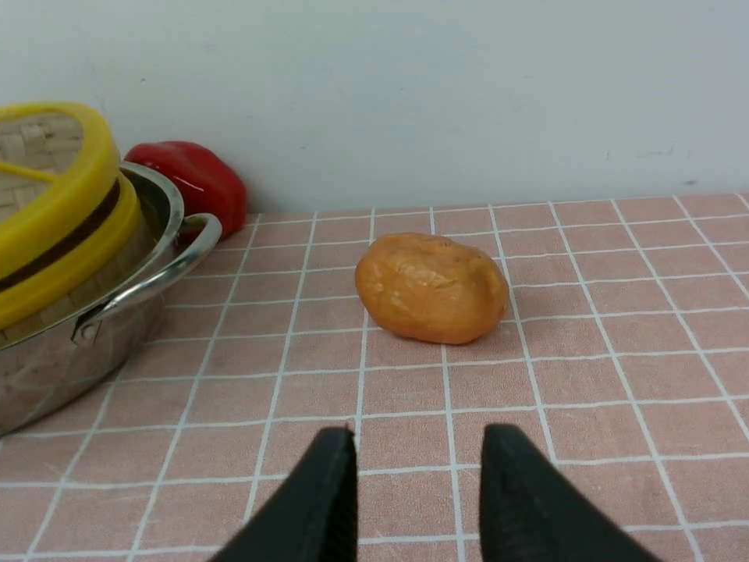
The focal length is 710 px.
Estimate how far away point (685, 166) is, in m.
0.550
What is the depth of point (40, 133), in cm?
42.9
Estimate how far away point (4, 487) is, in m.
0.350
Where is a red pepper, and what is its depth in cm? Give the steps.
Location: (202, 176)
Endpoints: (154, 142), (244, 222)
Apparent span = √((244 − 154)² + (222 − 142)²) = 120 px
Real span ≈ 8.7 cm
Distance from the camera = focal length × real span ÷ apparent span = 710 × 8.7 ÷ 120 = 51.5 cm
